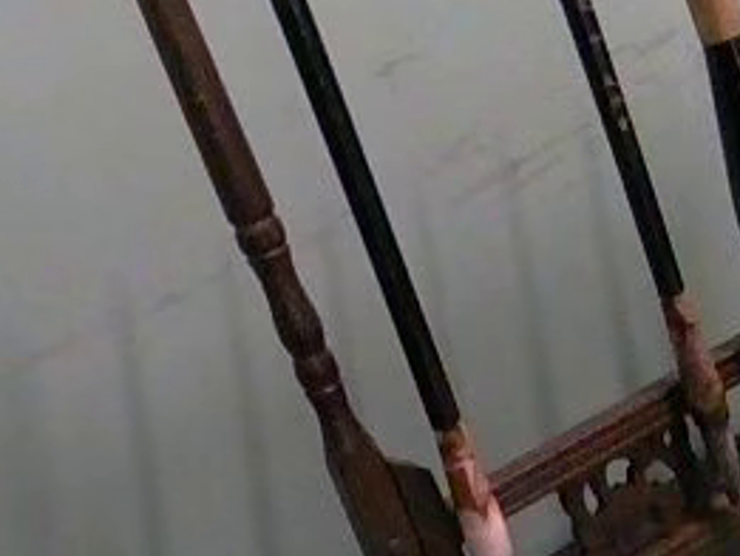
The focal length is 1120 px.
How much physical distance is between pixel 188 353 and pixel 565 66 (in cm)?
18.6

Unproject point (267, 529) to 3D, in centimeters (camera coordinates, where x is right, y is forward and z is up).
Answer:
(-3.8, 40.3, -9.1)

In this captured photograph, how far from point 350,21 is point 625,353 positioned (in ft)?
0.57

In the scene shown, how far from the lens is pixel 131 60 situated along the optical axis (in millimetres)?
373

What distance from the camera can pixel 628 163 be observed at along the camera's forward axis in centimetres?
31.6

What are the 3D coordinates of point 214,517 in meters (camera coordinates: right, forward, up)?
(-0.056, 0.395, -0.086)

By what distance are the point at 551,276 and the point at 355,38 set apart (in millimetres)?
121

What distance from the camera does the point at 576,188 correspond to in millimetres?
454

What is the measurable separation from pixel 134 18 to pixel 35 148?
0.06 metres

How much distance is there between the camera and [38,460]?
14.50 inches

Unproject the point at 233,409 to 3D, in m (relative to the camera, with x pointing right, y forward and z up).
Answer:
(-0.049, 0.398, -0.047)

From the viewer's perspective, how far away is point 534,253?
444 mm

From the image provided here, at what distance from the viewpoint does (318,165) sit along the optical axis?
16.05 inches

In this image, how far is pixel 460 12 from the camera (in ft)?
1.40

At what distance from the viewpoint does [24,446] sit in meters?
0.37

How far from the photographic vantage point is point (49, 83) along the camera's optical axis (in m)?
0.36
